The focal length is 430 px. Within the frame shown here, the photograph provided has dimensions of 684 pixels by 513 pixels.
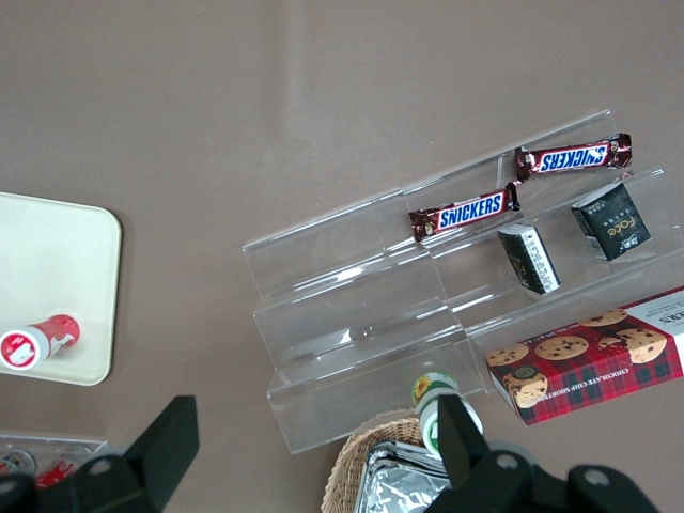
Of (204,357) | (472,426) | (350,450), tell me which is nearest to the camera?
(472,426)

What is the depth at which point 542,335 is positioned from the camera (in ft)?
1.620

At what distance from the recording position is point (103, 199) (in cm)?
58.0

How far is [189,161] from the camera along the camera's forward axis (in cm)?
57.3

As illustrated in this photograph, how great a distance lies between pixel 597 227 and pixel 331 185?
12.65 inches

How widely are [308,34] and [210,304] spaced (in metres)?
0.385

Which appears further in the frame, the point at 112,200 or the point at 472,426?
the point at 112,200

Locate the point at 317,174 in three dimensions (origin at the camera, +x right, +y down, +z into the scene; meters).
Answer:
(-0.041, -0.106, 0.574)

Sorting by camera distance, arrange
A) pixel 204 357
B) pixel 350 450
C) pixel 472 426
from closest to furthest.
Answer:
pixel 472 426
pixel 350 450
pixel 204 357

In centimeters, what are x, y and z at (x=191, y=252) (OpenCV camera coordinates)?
(-21.7, -0.1, 58.8)

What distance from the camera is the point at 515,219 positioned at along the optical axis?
0.545 meters

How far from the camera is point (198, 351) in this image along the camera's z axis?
23.83 inches

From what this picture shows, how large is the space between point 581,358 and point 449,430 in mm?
323

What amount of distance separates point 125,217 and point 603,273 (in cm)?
64.8

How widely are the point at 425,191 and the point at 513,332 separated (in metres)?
0.219

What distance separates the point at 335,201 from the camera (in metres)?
0.577

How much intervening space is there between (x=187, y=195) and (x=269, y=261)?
0.470 feet

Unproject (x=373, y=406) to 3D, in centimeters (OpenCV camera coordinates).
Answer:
(3.0, 18.6, 51.5)

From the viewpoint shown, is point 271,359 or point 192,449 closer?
point 192,449

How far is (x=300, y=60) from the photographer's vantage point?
1.826 ft

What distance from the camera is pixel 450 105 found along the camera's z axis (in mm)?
563

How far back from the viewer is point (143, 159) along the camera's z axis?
1.881 feet

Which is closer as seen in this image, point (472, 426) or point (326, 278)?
point (472, 426)
